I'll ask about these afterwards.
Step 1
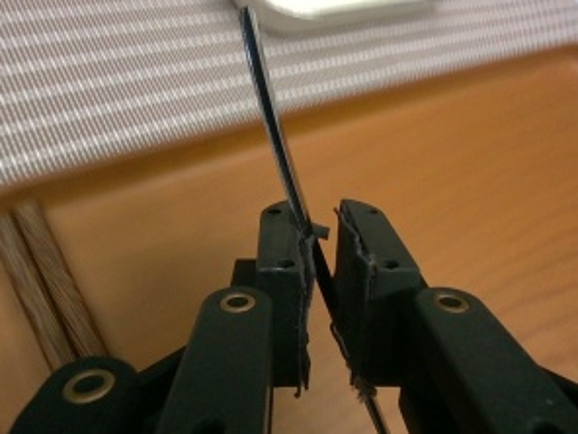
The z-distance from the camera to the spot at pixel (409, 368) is 7.6 cm.
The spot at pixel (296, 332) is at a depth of 7.7 cm.
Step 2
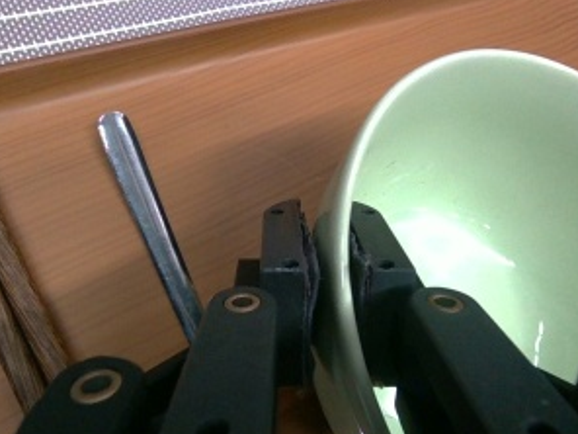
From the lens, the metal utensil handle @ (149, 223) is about 12.9 cm away.
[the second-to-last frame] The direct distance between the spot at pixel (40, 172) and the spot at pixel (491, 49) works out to 25.6 cm.
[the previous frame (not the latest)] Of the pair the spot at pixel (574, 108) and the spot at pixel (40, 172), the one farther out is the spot at pixel (574, 108).
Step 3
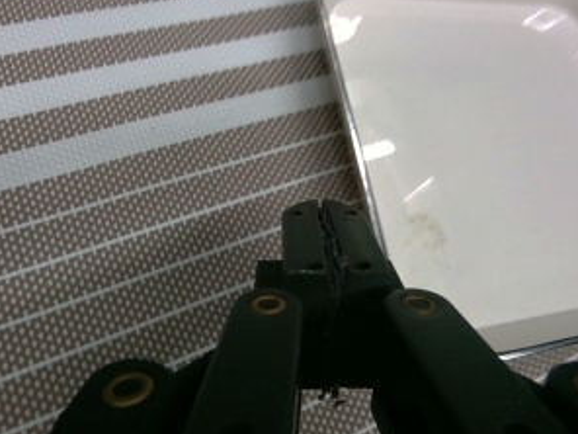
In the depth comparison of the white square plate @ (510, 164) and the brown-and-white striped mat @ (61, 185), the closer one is the brown-and-white striped mat.
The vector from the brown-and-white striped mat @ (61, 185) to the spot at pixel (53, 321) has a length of 3.9 cm.
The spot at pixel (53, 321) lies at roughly 10.9 cm from the camera.
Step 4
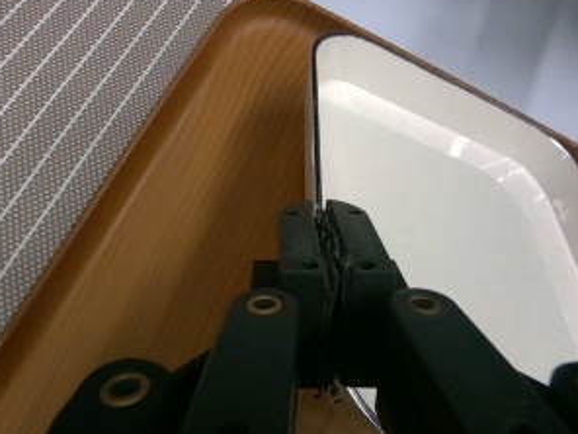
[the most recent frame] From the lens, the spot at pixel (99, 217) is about 15.7 cm away.
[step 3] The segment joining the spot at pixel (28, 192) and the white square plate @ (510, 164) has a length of 16.5 cm.
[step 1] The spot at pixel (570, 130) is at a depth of 24.6 cm.
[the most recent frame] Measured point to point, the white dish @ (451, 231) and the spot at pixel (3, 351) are 17.6 cm apart.
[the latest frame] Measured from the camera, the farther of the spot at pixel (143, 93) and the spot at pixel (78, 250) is the spot at pixel (143, 93).
